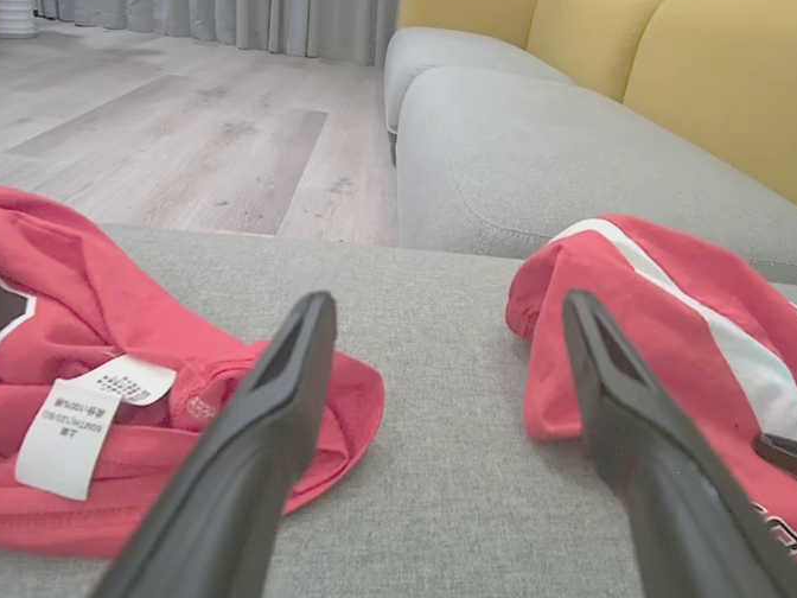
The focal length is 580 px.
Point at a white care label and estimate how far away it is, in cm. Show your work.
Location: (68, 431)
Edge pixels: (47, 490), (82, 384)
Apparent size = sqrt((82 - 47)^2 + (490 - 384)^2) = 112 px
Physical size: about 3.3 cm
Distance from the camera = focal length * physical size / apparent size = 580 * 3.3 / 112 = 17.1 cm
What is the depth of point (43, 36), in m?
2.72
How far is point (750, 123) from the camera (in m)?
1.07
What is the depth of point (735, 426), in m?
0.26
